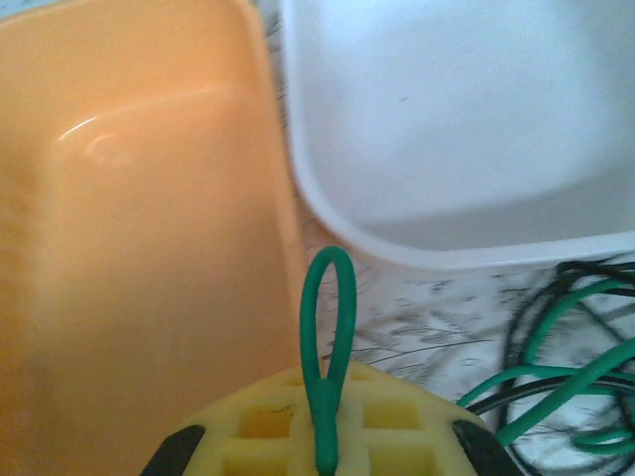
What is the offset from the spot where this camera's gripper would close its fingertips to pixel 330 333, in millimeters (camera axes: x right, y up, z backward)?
(3, -9, -81)

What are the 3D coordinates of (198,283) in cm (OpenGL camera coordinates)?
(-6.0, -2.2, -19.0)

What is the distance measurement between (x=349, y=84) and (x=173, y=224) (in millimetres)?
124

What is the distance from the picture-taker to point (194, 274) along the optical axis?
0.629ft

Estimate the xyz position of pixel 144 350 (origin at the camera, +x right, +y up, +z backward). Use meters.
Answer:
(-0.084, -0.053, -0.182)

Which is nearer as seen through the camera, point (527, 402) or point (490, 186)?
point (527, 402)

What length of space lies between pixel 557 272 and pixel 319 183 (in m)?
0.117

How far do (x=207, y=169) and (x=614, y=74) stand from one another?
215mm

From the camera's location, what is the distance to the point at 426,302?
0.571 feet

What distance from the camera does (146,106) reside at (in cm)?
22.7

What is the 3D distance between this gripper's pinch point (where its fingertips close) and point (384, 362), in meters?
0.081

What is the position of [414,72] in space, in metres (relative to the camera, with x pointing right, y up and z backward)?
(0.052, 0.093, -0.215)

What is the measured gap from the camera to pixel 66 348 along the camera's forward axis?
18.7cm

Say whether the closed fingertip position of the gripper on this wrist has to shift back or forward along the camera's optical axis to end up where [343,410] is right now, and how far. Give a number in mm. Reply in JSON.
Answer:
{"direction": "back", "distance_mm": 27}

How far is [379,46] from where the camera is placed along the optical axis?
0.225 meters

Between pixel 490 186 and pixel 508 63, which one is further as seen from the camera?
pixel 508 63

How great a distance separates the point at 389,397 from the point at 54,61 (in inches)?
8.98

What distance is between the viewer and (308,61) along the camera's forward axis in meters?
0.203

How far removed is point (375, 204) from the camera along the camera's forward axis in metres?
0.191

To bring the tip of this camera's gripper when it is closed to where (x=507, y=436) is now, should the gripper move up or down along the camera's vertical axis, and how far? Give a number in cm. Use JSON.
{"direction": "down", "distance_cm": 3.8}

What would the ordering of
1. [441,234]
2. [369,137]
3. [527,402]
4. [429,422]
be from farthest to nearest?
[369,137] → [441,234] → [527,402] → [429,422]

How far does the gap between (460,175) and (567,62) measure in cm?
8.8

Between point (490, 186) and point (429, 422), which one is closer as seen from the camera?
point (429, 422)

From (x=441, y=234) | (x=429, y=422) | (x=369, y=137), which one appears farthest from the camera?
(x=369, y=137)

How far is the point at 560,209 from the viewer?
177 millimetres

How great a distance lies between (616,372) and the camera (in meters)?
0.151

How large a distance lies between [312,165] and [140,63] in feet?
0.457
